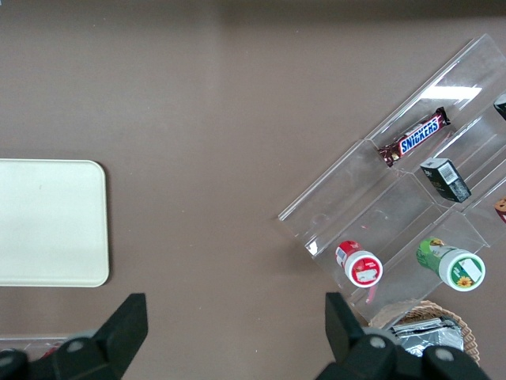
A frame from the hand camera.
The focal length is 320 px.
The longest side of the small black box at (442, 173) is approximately 8cm.
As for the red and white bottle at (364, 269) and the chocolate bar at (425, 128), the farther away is the chocolate bar.
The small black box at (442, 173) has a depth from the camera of 48cm.
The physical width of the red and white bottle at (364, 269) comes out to 5cm.
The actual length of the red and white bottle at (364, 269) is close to 8cm.
